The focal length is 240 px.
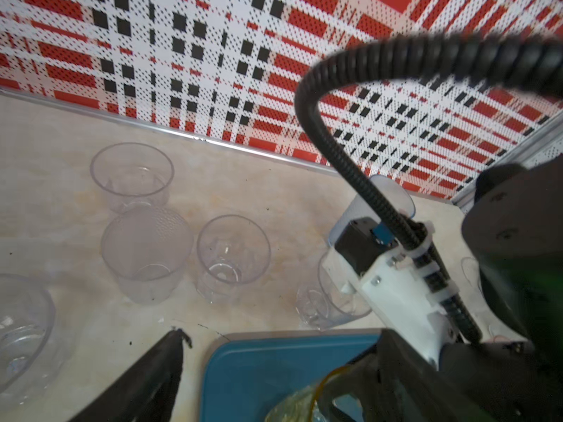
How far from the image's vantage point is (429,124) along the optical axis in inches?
23.18

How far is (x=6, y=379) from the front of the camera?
0.209 metres

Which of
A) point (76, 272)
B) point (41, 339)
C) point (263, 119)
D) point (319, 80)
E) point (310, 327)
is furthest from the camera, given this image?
point (263, 119)

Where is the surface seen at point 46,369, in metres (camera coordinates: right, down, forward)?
(-0.219, 0.139, 0.221)

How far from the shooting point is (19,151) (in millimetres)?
328

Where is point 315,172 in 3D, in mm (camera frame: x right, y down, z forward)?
(81, -85, 564)

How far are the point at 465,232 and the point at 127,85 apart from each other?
1.779 feet

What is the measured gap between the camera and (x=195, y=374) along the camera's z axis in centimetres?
26.1

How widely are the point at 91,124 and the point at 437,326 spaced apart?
1.751 ft

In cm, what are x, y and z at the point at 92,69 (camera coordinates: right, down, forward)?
(-32.9, -23.0, 40.7)

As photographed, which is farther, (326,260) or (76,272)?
(76,272)

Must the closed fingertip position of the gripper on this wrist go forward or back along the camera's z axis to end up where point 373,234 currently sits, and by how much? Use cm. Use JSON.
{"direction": "forward", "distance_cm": 7.5}

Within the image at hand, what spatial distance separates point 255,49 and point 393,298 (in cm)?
43.3

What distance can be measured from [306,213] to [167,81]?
0.353 meters

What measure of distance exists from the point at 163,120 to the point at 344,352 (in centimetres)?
52.0

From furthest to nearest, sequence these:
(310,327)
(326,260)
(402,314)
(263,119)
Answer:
(263,119)
(310,327)
(326,260)
(402,314)

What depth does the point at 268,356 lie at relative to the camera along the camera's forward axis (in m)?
0.295

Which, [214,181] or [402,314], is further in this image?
[214,181]

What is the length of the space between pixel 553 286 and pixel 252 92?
0.497 meters

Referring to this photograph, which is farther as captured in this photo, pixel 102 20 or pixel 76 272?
pixel 102 20

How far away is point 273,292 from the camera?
0.350 meters

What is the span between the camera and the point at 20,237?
273mm

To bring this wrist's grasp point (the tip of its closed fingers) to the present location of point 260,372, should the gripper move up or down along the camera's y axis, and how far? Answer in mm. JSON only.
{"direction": "down", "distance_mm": 129}

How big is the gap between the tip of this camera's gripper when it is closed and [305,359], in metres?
0.251

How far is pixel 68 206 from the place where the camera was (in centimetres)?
31.2

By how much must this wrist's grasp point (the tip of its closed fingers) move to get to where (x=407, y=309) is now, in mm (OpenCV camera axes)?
(83, 11, 60)

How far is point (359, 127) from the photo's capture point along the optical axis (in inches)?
22.70
